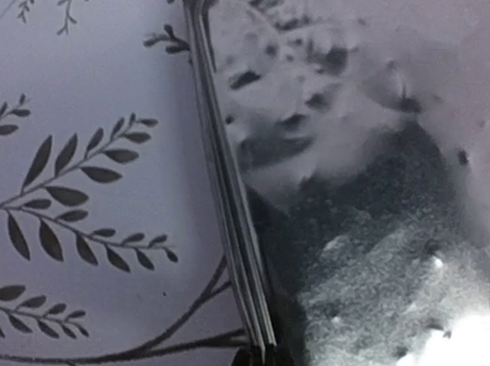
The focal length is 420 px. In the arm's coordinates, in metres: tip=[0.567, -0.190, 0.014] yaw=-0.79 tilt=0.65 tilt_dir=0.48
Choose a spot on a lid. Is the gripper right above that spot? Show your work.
Lid: at (414, 172)
Going straight down, the gripper lands at: (256, 354)
Offset right in the image ~ 0.046 m
Offset up in the image ~ 0.050 m
Image right, in the arm's axes = (cos(yaw), sin(yaw)) = (cos(-0.79), sin(-0.79)) = (0.704, -0.710)
Image up, in the arm's axes = (-sin(yaw), cos(yaw)) = (0.710, 0.704)
Move = offset right * image right + offset up * image up = 0.046 * (0.704, -0.710) + 0.050 * (0.710, 0.704) = (0.068, 0.003) m
Goal = tip + move = (0.567, -0.190) + (0.068, 0.003) = (0.635, -0.187) m
Distance to move = sqrt(0.068**2 + 0.003**2) = 0.068 m
Lined up (within 0.02 m)? 0.068 >= 0.02, so no
